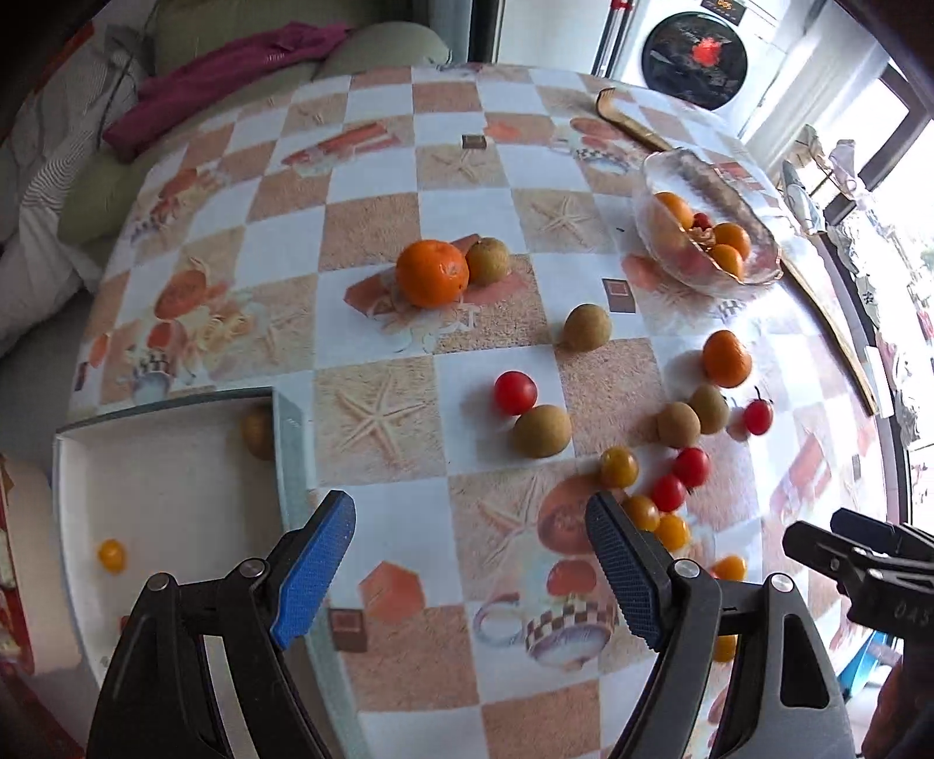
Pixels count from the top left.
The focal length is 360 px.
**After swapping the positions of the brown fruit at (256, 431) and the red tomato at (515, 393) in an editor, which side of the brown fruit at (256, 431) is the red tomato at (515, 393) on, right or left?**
Left

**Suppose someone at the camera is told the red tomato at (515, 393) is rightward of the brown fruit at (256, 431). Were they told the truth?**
Yes

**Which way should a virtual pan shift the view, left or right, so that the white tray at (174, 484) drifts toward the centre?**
Left

